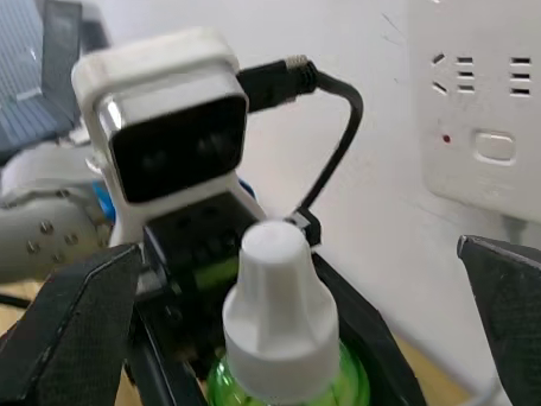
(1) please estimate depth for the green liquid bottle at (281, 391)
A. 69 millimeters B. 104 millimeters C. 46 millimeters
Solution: B.
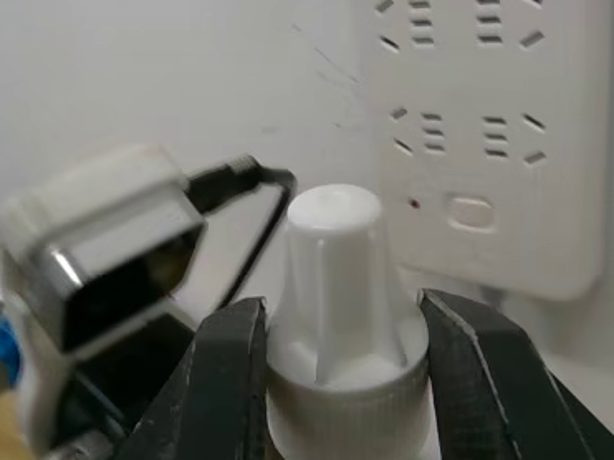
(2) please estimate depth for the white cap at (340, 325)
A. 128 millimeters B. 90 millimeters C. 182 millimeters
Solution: B.
